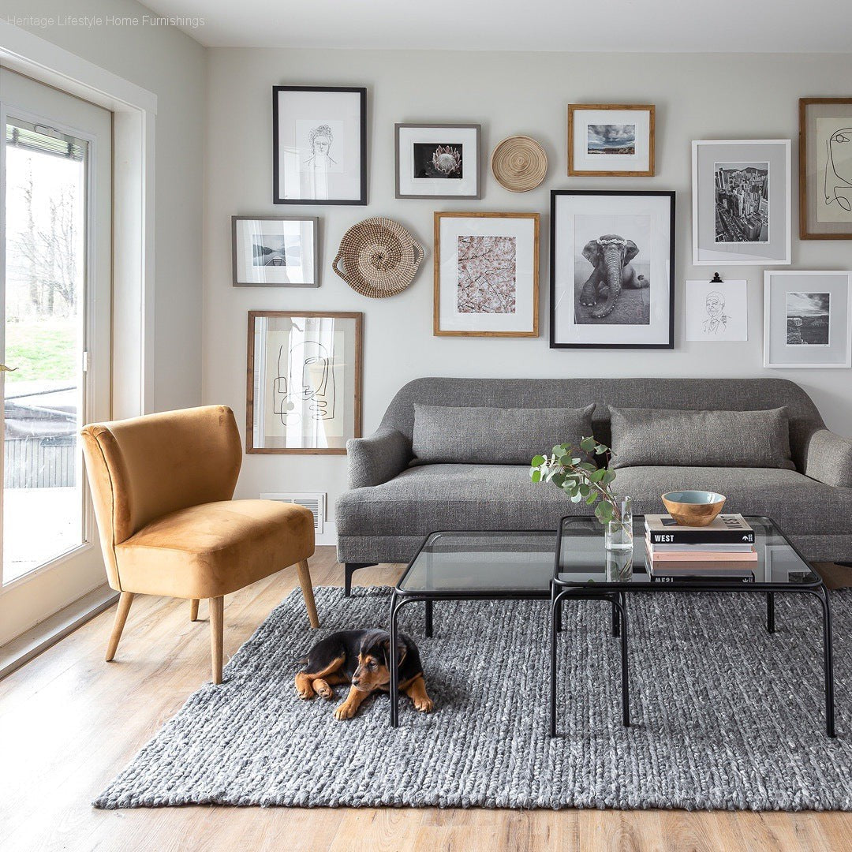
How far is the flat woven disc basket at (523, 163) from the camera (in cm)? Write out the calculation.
Opposite edges: (491, 164), (548, 164)
True span ≈ 28.3 cm
Span in the image = 548 − 491 = 57 px
Focal length ≈ 830 px
Distance from the camera = focal length × true span / span in the image = 830 × 28.3 / 57 = 412.1 cm
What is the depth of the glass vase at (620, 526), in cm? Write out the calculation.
Opposite edges: (618, 496), (618, 550)
True span ≈ 15.7 cm
Span in the image = 550 − 496 = 54 px
Distance from the camera = focal length × true span / span in the image = 830 × 15.7 / 54 = 241.3 cm
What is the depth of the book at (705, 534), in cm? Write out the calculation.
Opposite edges: (645, 528), (752, 529)
True span ≈ 29.4 cm
Span in the image = √((752 − 645)² + (529 − 528)²) = 107 px
Distance from the camera = focal length × true span / span in the image = 830 × 29.4 / 107 = 228.1 cm
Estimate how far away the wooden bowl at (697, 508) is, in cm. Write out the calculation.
Opposite edges: (661, 500), (725, 500)
True span ≈ 18.1 cm
Span in the image = 725 − 661 = 64 px
Distance from the camera = focal length × true span / span in the image = 830 × 18.1 / 64 = 234.7 cm
